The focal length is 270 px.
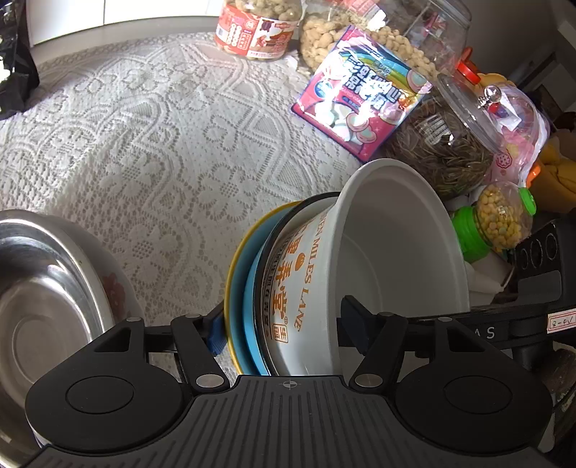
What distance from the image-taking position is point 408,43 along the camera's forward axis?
28.9 centimetres

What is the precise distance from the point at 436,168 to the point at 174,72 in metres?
0.35

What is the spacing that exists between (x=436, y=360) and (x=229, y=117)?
296 mm

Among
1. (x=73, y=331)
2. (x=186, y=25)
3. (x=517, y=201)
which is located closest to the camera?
(x=73, y=331)

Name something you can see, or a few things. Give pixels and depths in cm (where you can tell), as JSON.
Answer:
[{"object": "pink candy bag", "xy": [360, 94], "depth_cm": 28.1}, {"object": "yellow plate", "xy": [228, 287]}, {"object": "black bag", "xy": [14, 61]}, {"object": "steel bowl", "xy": [43, 298]}, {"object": "seed jar", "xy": [442, 143], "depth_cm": 26.4}, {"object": "corn jar", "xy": [500, 215], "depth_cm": 24.7}]

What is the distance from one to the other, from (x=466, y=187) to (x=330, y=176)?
7.25 inches

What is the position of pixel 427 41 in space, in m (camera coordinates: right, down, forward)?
(0.205, -0.289, 0.280)

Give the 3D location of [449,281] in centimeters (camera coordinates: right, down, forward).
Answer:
(10.9, 3.0, 15.8)

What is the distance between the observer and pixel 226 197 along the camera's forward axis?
0.782 ft

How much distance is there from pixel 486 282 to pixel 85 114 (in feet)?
1.87

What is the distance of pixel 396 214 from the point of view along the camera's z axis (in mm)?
162

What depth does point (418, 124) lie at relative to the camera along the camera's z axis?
10.85 inches

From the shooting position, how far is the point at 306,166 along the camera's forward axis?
290mm

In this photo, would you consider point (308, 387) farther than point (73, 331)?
No

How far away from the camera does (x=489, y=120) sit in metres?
0.25

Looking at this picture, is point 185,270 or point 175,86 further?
point 175,86

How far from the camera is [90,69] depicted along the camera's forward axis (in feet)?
0.77

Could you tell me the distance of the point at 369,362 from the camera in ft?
0.22
